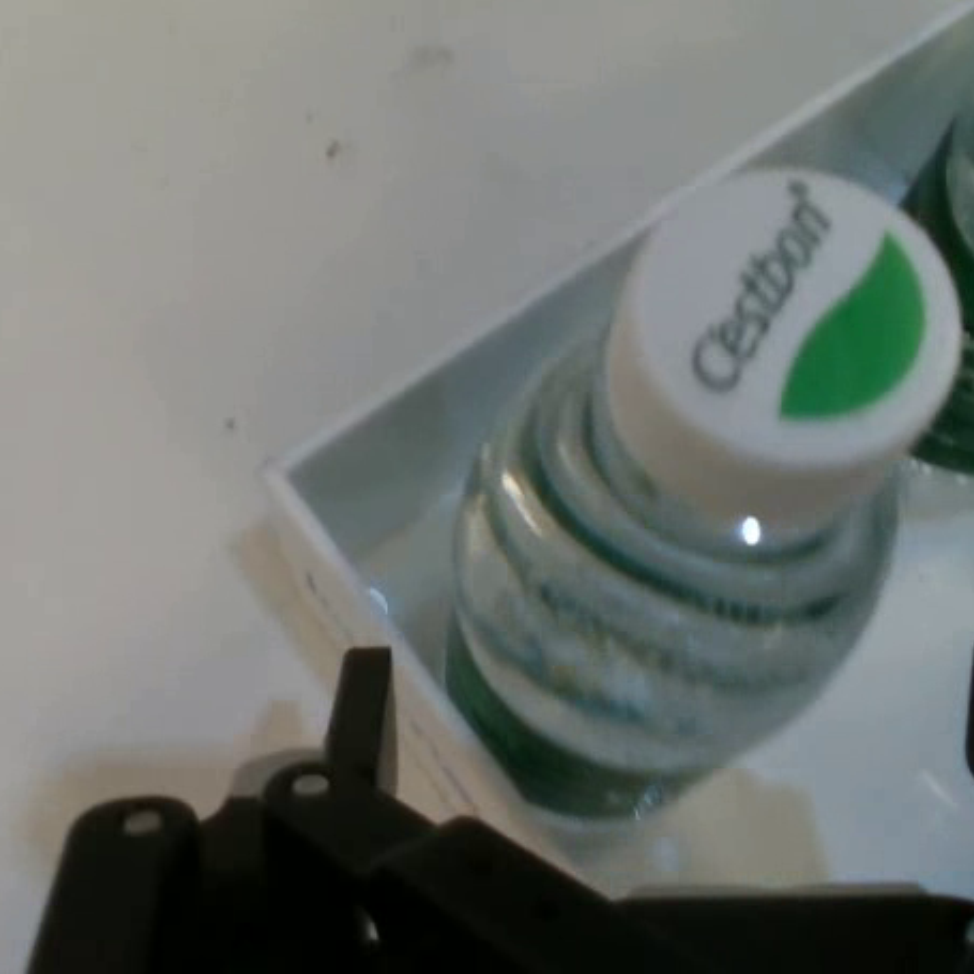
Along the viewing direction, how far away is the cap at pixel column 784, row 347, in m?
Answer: about 0.123 m
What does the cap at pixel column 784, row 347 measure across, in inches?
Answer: about 1.2 in
